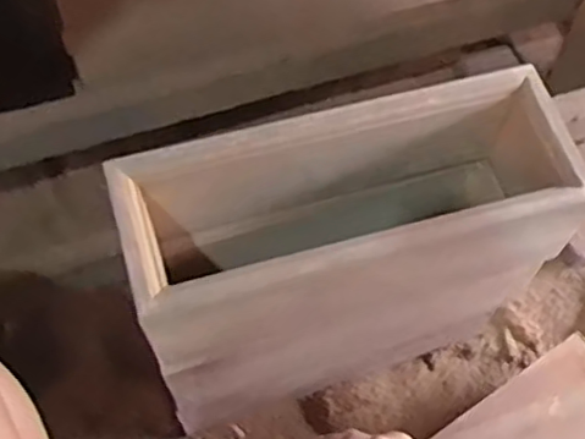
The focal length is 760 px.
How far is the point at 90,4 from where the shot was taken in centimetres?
94.8

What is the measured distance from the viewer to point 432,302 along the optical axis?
2.454 ft

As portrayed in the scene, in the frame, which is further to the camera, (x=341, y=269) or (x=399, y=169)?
(x=399, y=169)

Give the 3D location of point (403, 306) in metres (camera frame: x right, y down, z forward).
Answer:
(0.107, 0.083, 0.720)

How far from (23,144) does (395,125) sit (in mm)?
425

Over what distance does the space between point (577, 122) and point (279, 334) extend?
46.3 centimetres

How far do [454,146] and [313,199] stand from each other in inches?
6.00

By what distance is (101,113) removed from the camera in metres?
0.879

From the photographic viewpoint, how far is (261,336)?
0.673m

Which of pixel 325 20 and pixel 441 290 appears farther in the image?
pixel 325 20

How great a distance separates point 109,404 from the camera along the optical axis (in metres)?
0.858

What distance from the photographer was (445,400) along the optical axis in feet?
3.034

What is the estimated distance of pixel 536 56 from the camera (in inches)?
46.68

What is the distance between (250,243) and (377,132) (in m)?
0.188

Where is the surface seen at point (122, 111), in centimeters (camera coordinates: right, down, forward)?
(-19.6, -12.4, 89.4)

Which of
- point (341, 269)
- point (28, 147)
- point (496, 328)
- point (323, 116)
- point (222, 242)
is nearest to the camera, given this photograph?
point (341, 269)

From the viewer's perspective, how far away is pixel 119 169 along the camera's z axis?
0.642 meters

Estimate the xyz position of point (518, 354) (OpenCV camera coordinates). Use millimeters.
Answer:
(291, 173, 955)

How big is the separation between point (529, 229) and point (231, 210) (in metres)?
0.279

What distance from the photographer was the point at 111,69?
39.92 inches

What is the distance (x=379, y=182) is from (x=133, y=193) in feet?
0.891

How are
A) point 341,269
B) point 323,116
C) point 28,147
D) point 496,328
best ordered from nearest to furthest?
point 341,269
point 323,116
point 28,147
point 496,328

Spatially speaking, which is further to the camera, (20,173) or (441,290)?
(20,173)
